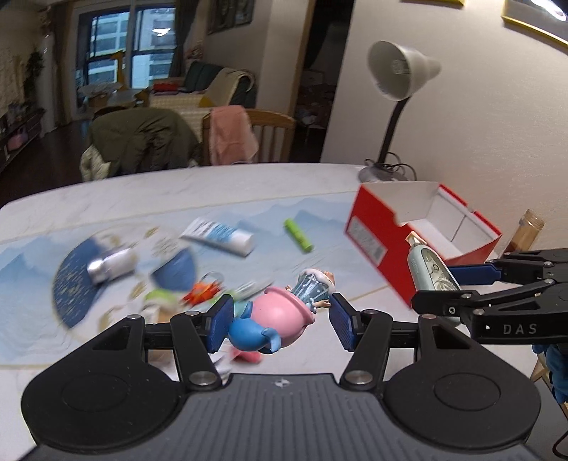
Estimate the camera's range to the open red box at column 384, row 221. Give it in metres.
About 0.42 meters from the camera.
Estimate the camera's range to the silver bottle at column 112, row 264. Give it in metres.
About 0.32 meters from the camera.
Estimate the camera's range to the spot at column 291, row 66. Give it in metres.
About 1.92 meters from the camera.
Estimate the camera's range to the spot at column 225, row 115. Give it in metres.
About 1.10 meters from the camera.
